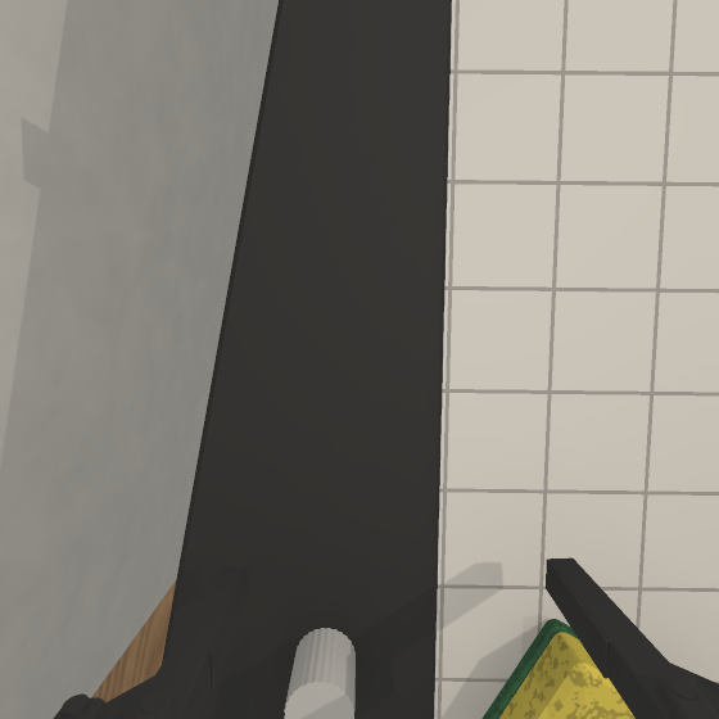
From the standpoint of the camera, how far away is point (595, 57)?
15.0 centimetres

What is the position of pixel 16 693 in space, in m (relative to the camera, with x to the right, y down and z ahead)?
(-0.328, 0.320, 0.457)

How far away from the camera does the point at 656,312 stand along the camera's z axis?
15.6cm

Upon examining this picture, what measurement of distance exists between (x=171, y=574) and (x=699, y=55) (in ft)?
3.270

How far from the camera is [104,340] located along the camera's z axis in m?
0.490

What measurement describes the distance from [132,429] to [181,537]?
398 millimetres

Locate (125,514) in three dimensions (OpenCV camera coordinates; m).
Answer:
(-0.307, 0.202, 0.626)

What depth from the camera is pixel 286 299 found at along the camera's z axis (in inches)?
6.18

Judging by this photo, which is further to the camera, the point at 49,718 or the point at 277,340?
the point at 49,718

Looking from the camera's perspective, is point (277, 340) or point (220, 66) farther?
point (220, 66)

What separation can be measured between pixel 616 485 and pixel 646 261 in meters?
0.075

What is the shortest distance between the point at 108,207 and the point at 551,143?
0.427m

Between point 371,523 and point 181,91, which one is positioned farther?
point 181,91

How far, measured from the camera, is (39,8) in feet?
1.057

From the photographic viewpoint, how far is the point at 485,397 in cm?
15.8

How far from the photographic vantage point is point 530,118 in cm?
15.1

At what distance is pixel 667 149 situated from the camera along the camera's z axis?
0.152 m
